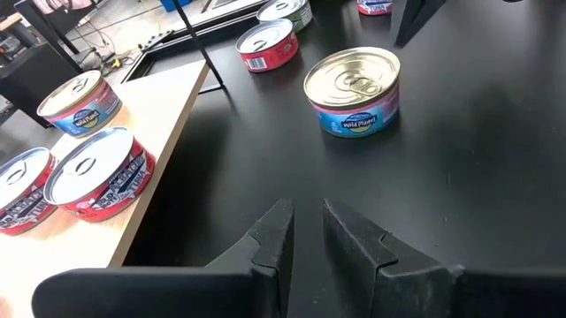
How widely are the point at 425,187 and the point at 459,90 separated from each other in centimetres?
11.3

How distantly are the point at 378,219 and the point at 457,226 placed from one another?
0.049 meters

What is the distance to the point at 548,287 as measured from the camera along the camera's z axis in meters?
0.035

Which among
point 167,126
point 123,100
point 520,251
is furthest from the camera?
point 123,100

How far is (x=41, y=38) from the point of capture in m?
3.256

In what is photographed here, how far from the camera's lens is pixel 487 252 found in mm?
170

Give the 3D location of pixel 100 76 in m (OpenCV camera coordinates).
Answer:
(-0.231, -0.108, 0.356)

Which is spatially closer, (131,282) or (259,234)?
(131,282)

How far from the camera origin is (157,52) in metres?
0.577

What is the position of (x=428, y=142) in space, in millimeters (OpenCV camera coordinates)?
(118, -16, 234)

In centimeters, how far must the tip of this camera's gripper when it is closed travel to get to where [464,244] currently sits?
12.6

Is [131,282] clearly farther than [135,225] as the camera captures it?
No

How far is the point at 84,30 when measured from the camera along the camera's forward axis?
445.3cm

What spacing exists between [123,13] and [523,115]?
18.734 ft

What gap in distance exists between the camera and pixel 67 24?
378.6 centimetres

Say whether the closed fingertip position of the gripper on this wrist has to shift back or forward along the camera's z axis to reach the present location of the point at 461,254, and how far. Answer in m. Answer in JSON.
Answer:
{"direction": "forward", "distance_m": 0.064}

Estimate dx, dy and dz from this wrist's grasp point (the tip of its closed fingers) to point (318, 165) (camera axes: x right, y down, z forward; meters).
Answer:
(0.020, -0.016, 0.148)

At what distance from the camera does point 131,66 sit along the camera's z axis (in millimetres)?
561

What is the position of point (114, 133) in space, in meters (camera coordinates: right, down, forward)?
(-0.158, -0.026, 0.265)

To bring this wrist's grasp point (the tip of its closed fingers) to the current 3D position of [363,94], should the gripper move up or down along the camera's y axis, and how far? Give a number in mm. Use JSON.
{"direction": "up", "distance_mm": 74}

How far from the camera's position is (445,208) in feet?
0.640

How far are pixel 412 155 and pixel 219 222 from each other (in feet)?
0.566

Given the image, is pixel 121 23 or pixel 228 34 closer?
pixel 228 34

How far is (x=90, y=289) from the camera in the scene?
0.034 metres

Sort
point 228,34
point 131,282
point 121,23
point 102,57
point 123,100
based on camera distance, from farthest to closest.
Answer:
point 121,23, point 102,57, point 228,34, point 123,100, point 131,282

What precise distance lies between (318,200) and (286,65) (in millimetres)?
228

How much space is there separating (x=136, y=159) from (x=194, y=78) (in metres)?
0.158
